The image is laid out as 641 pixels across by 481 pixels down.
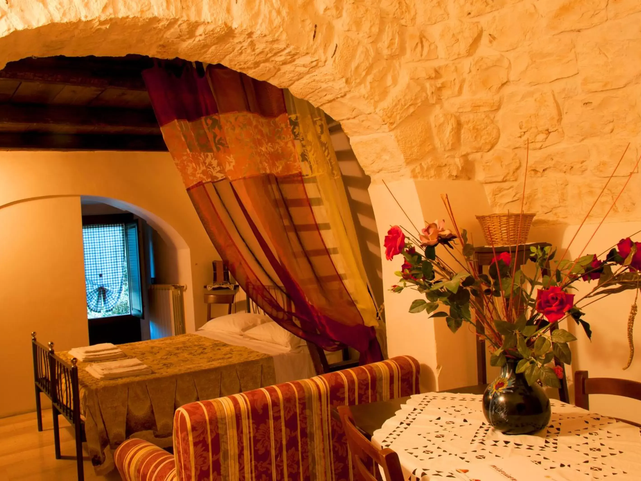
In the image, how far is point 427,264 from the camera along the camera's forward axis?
1.65m

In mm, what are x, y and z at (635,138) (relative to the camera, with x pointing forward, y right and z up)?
(2088, 1180, 383)

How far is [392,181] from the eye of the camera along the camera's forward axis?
244cm

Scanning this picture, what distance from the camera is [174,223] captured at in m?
5.88

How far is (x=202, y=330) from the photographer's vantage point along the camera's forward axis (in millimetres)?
5269

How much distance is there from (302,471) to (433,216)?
45.0 inches

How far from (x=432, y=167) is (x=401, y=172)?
5.4 inches

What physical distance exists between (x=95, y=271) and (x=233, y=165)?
20.3 ft

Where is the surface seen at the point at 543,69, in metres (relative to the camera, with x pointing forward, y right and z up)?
(2.26, 0.91, 0.69)

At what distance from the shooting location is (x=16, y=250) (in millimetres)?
5118

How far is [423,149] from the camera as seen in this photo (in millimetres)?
2359

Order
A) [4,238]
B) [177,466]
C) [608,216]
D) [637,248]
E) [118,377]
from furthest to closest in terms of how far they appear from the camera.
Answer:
[4,238]
[118,377]
[608,216]
[177,466]
[637,248]

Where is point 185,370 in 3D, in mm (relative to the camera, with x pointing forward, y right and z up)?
(3710, -905, -870)

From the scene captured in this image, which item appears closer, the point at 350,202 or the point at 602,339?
the point at 602,339

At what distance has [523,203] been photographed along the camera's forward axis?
2447mm

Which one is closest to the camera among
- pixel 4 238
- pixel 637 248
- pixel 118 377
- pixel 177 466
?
pixel 637 248

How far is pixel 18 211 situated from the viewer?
202 inches

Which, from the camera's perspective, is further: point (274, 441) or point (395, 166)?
point (395, 166)

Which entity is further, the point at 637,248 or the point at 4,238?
the point at 4,238

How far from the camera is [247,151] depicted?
261 cm

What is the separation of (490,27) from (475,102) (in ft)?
1.01

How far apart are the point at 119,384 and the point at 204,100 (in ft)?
6.30

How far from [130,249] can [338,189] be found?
5.92 metres
